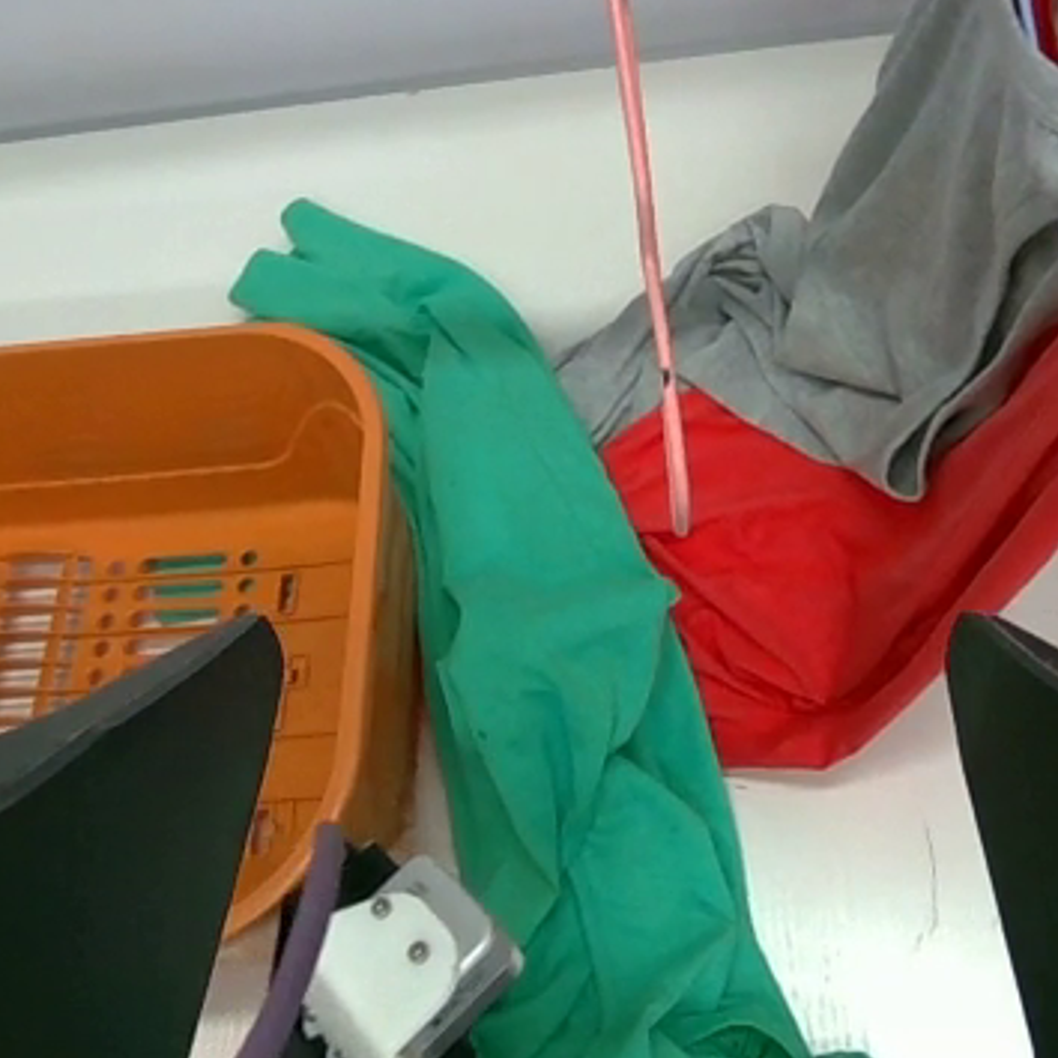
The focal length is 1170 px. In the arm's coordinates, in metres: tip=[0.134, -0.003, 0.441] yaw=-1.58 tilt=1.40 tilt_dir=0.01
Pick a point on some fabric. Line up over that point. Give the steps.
Fabric: pixel (647, 1044)
Going straight down, the gripper lands at: (708, 1008)
Offset right in the picture ~ -0.024 m
Offset up in the picture ~ -0.017 m
Picture right, in the arm's axes = (cos(yaw), sin(yaw)) = (cos(-1.58), sin(-1.58)) = (-0.009, -1.000)
Picture up, in the arm's axes = (-sin(yaw), cos(yaw)) = (1.000, -0.009)
Move = offset right * picture right + offset up * picture up = -0.024 * (-0.009, -1.000) + (-0.017) * (1.000, -0.009) = (-0.017, 0.024) m
New position = tip + move = (0.134, -0.003) + (-0.017, 0.024) = (0.117, 0.021) m
Distance to move = sqrt((-0.017)**2 + 0.024**2) = 0.029 m
Lined up before the move (within 0.02 m)? 0.029 >= 0.02, so no
